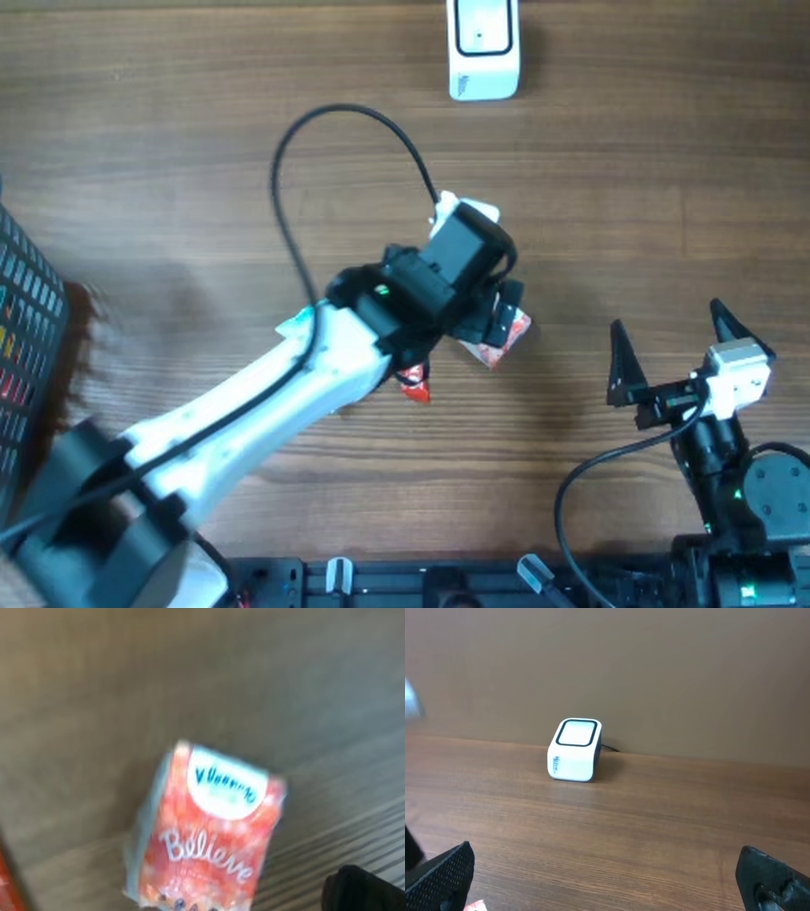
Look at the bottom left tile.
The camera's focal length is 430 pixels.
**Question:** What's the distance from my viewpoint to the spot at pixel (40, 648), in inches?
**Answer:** 7.8

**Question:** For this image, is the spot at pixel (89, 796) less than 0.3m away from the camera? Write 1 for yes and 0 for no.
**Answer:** 1

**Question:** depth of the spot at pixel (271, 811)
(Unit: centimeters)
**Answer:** 18.4

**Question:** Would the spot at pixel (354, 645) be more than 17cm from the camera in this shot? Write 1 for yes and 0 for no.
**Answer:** 1

